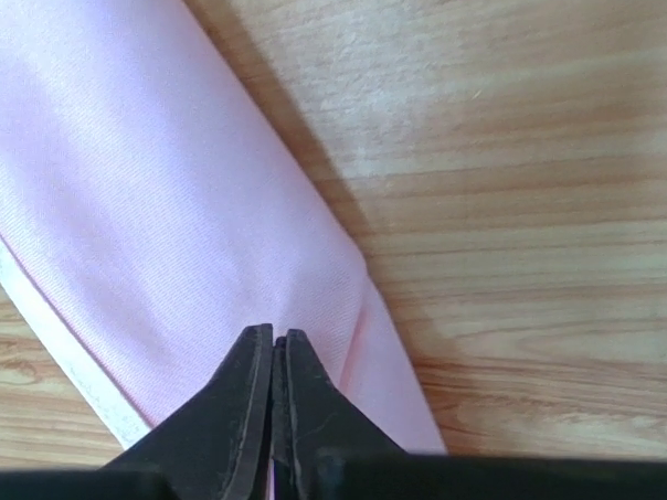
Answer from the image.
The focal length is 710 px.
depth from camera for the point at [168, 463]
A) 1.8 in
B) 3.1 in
B) 3.1 in
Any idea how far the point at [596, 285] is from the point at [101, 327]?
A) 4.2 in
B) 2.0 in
A) 4.2 in
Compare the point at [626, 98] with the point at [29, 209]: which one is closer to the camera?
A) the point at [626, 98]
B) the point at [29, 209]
A) the point at [626, 98]
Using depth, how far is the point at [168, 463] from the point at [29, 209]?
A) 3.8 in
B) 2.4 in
A) 3.8 in
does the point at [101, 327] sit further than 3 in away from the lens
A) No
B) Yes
B) Yes
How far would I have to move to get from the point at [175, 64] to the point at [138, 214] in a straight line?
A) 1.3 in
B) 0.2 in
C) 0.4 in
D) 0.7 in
A) 1.3 in
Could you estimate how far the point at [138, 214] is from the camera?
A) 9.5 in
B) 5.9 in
B) 5.9 in
